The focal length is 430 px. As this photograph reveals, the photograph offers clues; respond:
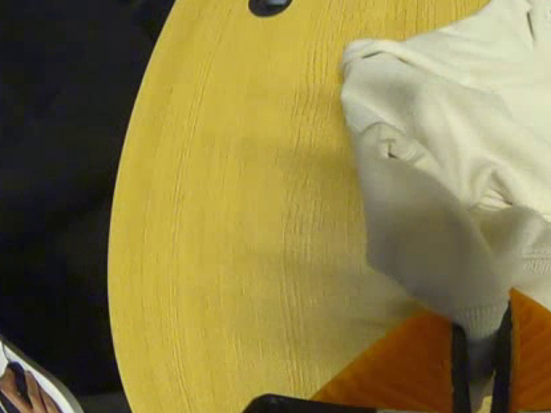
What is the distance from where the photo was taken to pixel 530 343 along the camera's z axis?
101mm

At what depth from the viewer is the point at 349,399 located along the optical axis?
95 mm

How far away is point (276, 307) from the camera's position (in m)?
0.315

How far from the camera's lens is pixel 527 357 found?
94 mm

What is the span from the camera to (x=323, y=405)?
3.36 inches

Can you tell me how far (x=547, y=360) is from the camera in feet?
0.296
